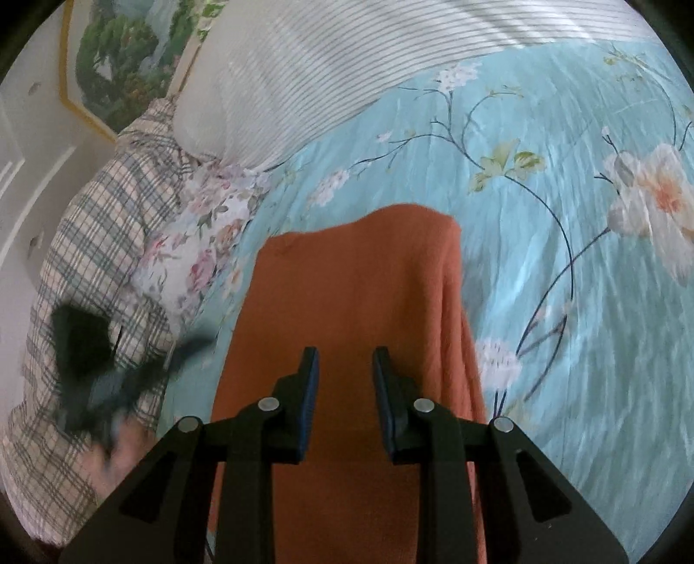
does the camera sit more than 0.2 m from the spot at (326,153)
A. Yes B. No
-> A
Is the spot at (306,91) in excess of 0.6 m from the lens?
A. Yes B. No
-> B
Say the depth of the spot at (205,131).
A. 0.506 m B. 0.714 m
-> A
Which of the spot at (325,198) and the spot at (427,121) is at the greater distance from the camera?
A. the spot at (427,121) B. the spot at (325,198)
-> B
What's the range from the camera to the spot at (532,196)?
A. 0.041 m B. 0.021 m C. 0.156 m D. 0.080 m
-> C
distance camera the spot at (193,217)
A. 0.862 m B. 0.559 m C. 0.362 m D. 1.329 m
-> B
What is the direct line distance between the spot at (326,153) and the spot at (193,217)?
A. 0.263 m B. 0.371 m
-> B
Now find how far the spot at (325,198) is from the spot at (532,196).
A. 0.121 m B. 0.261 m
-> B
